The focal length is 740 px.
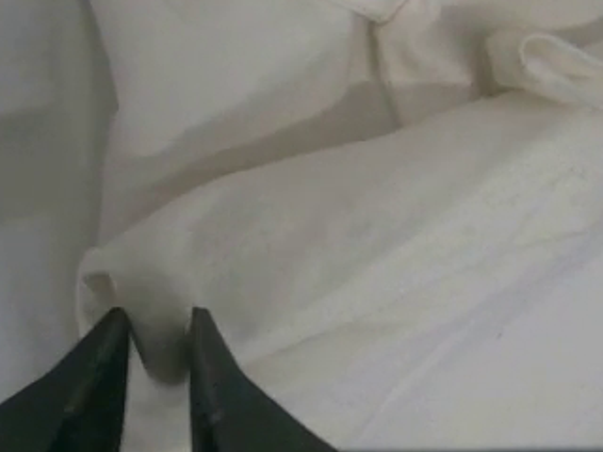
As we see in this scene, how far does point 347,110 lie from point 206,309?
0.075 metres

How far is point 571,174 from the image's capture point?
20.6 centimetres

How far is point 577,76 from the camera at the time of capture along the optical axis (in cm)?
19.8

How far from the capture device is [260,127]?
17.9 cm

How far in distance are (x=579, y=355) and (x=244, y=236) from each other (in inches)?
8.12

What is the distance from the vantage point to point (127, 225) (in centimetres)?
16.8

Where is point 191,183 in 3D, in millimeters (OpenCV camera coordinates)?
(-26, -10, 171)

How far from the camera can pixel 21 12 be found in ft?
0.484

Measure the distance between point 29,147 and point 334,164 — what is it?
7.0 cm

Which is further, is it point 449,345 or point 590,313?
point 590,313

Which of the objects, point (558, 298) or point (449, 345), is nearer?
point (449, 345)

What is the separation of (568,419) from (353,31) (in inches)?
8.66

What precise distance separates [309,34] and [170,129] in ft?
0.135

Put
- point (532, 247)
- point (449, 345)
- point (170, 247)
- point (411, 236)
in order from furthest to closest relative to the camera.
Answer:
1. point (449, 345)
2. point (532, 247)
3. point (411, 236)
4. point (170, 247)

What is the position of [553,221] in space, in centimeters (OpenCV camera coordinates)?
(6.6, -0.1, 21.0)

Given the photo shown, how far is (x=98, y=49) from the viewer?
16.0 centimetres

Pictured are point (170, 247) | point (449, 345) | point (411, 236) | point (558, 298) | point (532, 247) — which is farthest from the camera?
point (558, 298)

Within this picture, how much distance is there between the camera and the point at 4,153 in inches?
6.09

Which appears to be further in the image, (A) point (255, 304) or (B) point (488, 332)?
(B) point (488, 332)

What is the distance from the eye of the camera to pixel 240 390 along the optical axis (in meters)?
0.100

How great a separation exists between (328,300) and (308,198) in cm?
2.3

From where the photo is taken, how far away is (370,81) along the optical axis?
19.6 centimetres

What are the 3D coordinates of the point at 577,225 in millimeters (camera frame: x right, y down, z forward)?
(75, 0, 218)
